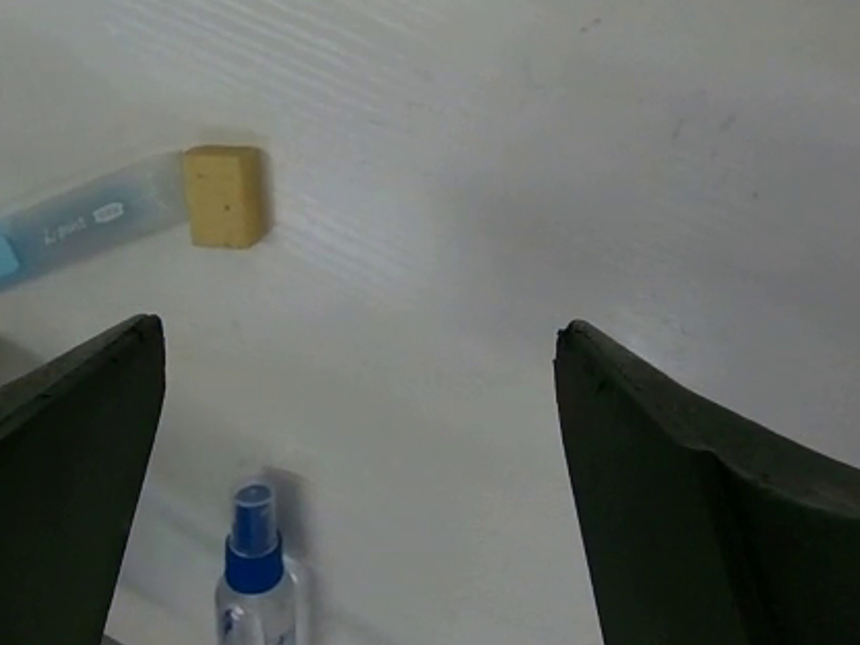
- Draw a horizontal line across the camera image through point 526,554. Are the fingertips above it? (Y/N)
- Y.
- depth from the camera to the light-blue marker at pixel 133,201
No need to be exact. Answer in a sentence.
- Looking through the camera, the light-blue marker is about 28cm away.
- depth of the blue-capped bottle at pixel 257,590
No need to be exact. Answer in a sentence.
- Looking through the camera, the blue-capped bottle at pixel 257,590 is about 31cm away.
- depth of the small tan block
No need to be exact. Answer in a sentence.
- Looking through the camera, the small tan block is about 26cm away.
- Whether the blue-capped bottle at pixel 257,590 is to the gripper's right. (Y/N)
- N
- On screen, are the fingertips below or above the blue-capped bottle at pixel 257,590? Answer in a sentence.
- The fingertips appear above the blue-capped bottle at pixel 257,590 in the camera image.
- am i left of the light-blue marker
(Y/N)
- N
